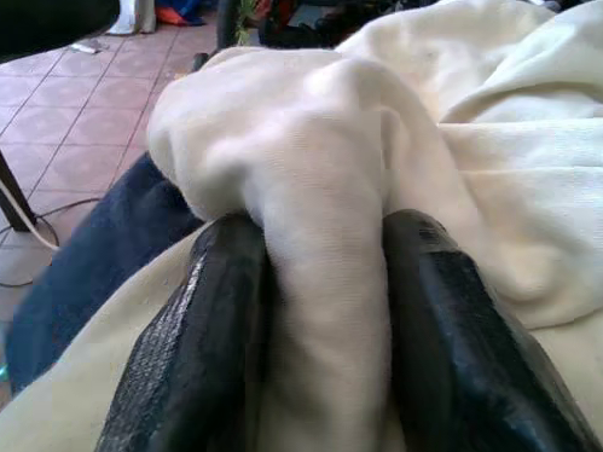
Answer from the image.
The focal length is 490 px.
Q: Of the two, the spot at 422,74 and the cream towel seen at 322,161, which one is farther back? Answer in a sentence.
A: It's the spot at 422,74.
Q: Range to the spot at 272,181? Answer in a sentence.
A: It's about 0.078 m away.
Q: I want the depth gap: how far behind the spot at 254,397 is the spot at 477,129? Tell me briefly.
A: Around 0.054 m, I think.
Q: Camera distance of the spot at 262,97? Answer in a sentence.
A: Its depth is about 0.097 m.
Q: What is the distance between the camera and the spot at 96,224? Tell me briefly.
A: Maybe 0.128 m.
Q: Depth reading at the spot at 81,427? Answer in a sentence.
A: Its depth is about 0.080 m.
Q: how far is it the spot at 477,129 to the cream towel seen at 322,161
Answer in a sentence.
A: I get 0.060 m.
